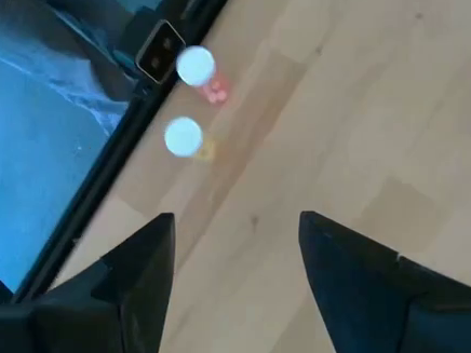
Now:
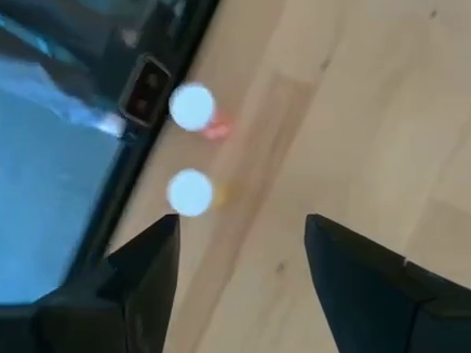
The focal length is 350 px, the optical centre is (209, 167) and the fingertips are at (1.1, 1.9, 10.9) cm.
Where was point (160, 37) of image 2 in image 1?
[179, 7]
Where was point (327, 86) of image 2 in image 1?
[317, 70]
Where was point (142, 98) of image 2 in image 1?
[156, 57]
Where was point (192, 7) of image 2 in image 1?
out of view
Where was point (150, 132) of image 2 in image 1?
[160, 91]
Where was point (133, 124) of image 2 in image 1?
[146, 80]
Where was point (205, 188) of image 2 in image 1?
[197, 131]
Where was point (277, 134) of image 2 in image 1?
[267, 105]
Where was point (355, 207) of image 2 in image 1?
[323, 177]
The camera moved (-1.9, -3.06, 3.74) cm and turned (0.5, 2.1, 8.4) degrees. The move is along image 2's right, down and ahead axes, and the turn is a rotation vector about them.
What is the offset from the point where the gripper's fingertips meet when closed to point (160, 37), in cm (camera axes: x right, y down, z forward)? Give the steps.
In image 1: (179, 7)
Lens distortion: small
Without the rotation = (179, 7) rotated by (-0.5, -2.1, -8.4) degrees = (143, 17)
Parallax in y = 17 - 37 = -20 px
Pixels from centre = 17 - 167 = -150 px
Depth = (focal length * move down - pixels from centre * move ahead) / parallax = (350 * (-3.06) - (-150) * 3.74) / (-20) = (-1071 - (-561)) / (-20) = -510 / (-20) = 25.5 cm
Right of the camera = (x - centre x) * depth / focal length = (160 - 209) * 25.5 / 350 = -3.6 cm
Down from the camera = (y - centre y) * depth / focal length = (37 - 167) * 25.5 / 350 = -9.5 cm
From the fingertips = (right, down, depth) - fingertips = (-3.6, -9.5, 25.5) - (1.1, 1.9, 10.9) = (-4.7, -11.4, 14.6) cm
If I closed now, would that point be between the fingertips? no
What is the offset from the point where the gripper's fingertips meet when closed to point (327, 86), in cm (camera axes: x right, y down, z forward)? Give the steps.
In image 1: (317, 70)
Lens distortion: small
Without the rotation = (317, 70) rotated by (-0.5, -2.1, -8.4) degrees = (288, 61)
Parallax in x = 288 - 327 = -39 px
Pixels from centre = 288 - 209 = 79 px
Depth = (focal length * move right - pixels from centre * move ahead) / parallax = (350 * (-1.9) - 79 * 3.74) / (-39) = (-665 - 295.46) / (-39) = -960.46 / (-39) = 24.6 cm
Right of the camera = (x - centre x) * depth / focal length = (327 - 209) * 24.6 / 350 = 8.3 cm
Down from the camera = (y - centre y) * depth / focal length = (86 - 167) * 24.6 / 350 = -5.7 cm
From the fingertips = (right, down, depth) - fingertips = (8.3, -5.7, 24.6) - (1.1, 1.9, 10.9) = (7.2, -7.6, 13.7) cm
If I closed now, would that point be between the fingertips? no
